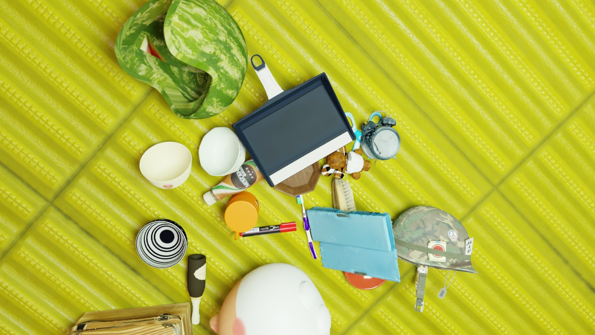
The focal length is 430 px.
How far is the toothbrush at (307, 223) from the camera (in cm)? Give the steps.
Edge pixels: (298, 195), (314, 259)
Real span across the view ≈ 16.9 cm
Span in the image = √((314 - 298)² + (259 - 195)²) = 66 px
Depth = focal length × real span / span in the image = 430 × 16.9 / 66 = 110.1 cm
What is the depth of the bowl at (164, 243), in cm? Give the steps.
Edge pixels: (135, 243), (187, 243)
Real span across the view ≈ 12.9 cm
Span in the image = 187 - 135 = 52 px
Depth = focal length × real span / span in the image = 430 × 12.9 / 52 = 106.7 cm
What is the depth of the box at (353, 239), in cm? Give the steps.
Edge pixels: (311, 236), (394, 236)
Real span across the view ≈ 19.8 cm
Span in the image = 394 - 311 = 83 px
Depth = focal length × real span / span in the image = 430 × 19.8 / 83 = 102.6 cm
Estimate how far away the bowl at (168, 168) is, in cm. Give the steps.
Edge pixels: (139, 165), (191, 165)
Real span across the view ≈ 12.5 cm
Span in the image = 191 - 139 = 52 px
Depth = focal length × real span / span in the image = 430 × 12.5 / 52 = 103.4 cm
